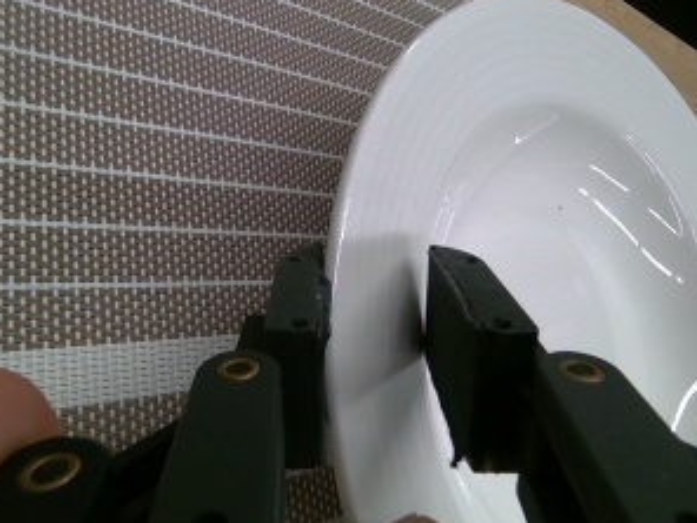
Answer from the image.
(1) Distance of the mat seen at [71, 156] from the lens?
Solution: 0.106 m.
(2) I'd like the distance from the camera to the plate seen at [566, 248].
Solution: 0.180 m.
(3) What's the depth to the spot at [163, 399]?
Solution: 0.105 m.
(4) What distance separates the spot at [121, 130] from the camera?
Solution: 0.114 m.
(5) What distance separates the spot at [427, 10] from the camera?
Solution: 0.207 m.
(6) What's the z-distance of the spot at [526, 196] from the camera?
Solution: 0.169 m.
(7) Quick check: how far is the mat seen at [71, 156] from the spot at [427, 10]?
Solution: 0.157 m.
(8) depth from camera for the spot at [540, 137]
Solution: 0.164 m.
